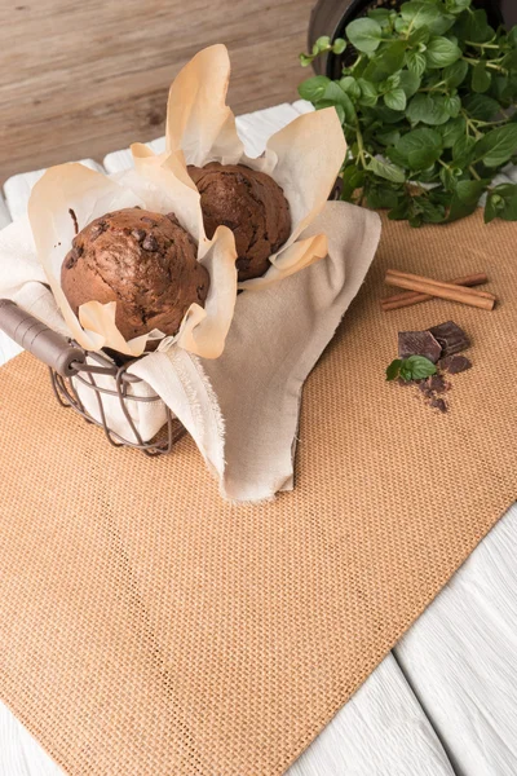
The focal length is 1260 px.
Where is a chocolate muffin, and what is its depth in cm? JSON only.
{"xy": [136, 270], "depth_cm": 66.6}
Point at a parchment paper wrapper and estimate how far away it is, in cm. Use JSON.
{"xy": [281, 157], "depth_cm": 76.4}
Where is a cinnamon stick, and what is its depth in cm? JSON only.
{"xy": [440, 289], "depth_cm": 81.7}
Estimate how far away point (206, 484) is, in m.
0.717
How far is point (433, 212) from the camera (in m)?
0.882
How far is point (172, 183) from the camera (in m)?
0.693
